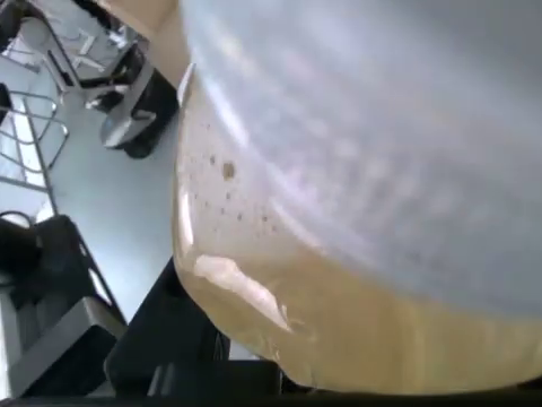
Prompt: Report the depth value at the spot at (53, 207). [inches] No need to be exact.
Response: 104in, roughly.

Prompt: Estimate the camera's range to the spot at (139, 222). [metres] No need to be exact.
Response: About 1.96m.

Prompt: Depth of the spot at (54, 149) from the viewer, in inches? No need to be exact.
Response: Roughly 113in.

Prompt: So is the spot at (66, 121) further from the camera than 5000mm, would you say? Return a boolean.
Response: false

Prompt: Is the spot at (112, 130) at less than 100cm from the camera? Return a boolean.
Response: false

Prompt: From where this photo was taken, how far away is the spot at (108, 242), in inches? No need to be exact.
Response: Roughly 82in from the viewpoint.

